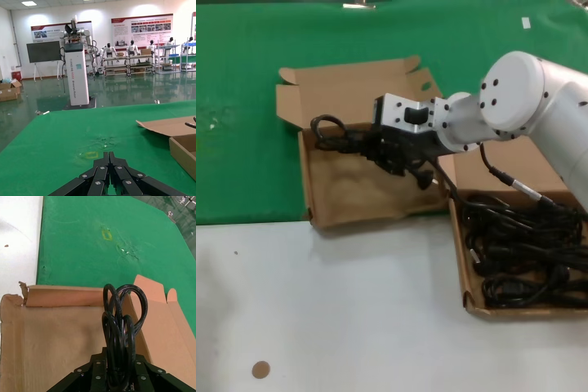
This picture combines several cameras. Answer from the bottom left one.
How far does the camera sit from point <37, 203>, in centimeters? Looks like 40.9 cm.
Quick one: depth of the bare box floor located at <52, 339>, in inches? It's roughly 10.0 in from the lens.
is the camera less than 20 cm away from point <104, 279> No
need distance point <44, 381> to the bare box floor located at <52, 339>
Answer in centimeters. roughly 5.9 cm
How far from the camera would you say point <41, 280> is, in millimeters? 302 mm or so.
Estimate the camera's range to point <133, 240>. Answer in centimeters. 50.7 cm or so.
